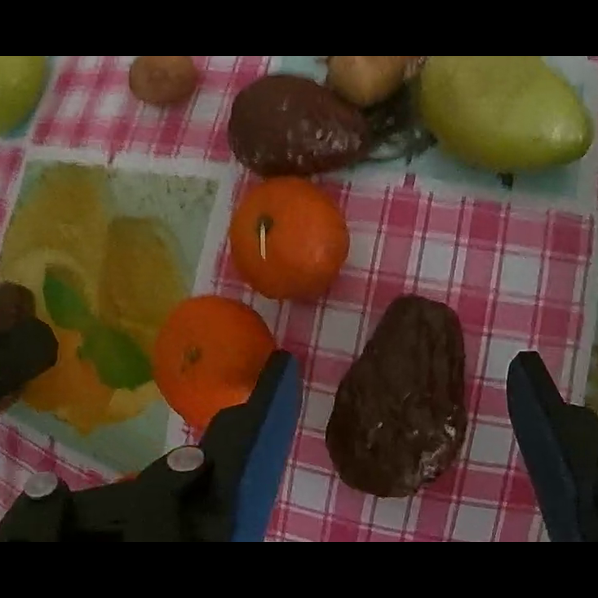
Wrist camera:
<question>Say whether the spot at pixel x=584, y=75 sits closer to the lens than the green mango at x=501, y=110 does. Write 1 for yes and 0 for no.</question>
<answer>0</answer>
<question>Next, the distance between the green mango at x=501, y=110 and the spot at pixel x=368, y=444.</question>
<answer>roughly 8.9 centimetres</answer>
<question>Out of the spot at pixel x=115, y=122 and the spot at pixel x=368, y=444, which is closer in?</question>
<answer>the spot at pixel x=368, y=444</answer>
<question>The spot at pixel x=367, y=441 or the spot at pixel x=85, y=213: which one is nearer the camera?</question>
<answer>the spot at pixel x=367, y=441</answer>
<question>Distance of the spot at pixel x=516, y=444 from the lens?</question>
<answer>roughly 13.1 centimetres</answer>
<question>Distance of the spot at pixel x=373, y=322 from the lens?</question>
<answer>roughly 14.7 centimetres</answer>
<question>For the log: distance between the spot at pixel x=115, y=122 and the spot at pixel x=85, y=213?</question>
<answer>roughly 3.9 centimetres</answer>
